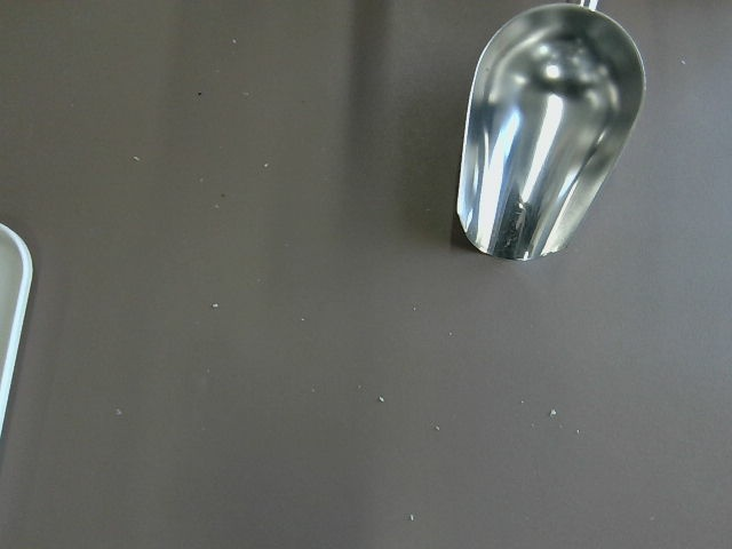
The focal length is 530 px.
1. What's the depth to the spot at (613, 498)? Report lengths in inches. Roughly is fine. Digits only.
12
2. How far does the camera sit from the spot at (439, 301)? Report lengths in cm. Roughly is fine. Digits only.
33
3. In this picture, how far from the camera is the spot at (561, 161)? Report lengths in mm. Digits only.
314
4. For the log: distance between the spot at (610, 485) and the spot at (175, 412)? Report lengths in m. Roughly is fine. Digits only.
0.26
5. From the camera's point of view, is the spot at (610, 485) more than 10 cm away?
Yes.
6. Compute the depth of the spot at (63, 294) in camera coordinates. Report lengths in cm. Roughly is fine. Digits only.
33
